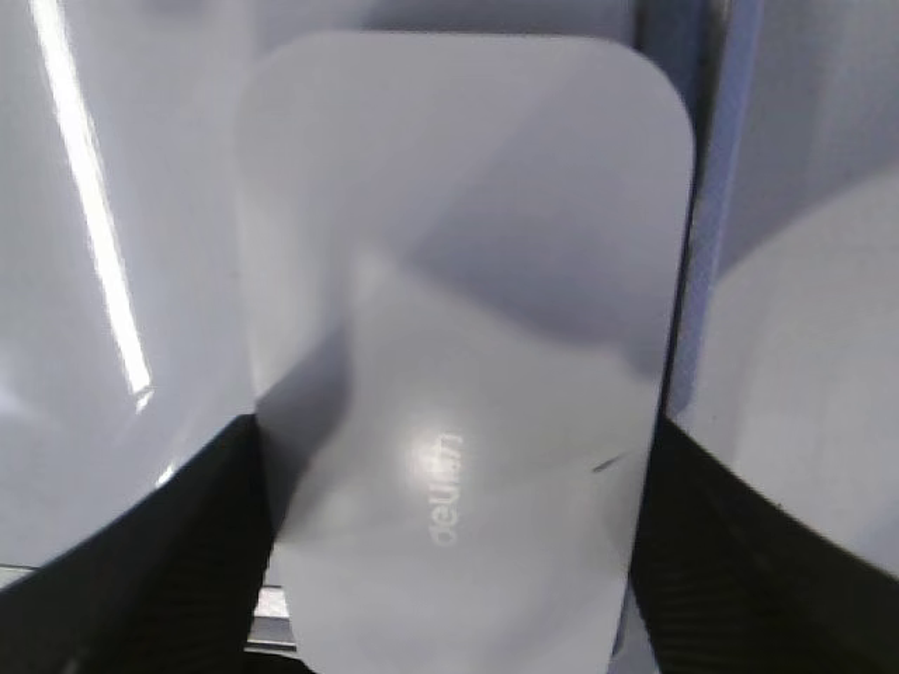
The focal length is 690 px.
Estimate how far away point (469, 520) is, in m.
0.110
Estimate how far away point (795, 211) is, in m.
0.126
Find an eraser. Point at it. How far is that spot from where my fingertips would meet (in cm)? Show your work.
Where the fingertips would meet: pixel (446, 456), depth: about 12.1 cm
Eraser: pixel (464, 281), depth: about 9.4 cm
Forward = object depth - fingertip depth = 9.4 - 12.1 = -2.7 cm
Right of the fingertips: about 0.3 cm
Down from the fingertips: about -3.0 cm
Distance = sqrt(forward^2 + right^2 + down^2) = sqrt((-2.7)^2 + 0.3^2 + (-3.0)^2) = 4.0 cm
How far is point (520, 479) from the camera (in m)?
0.106
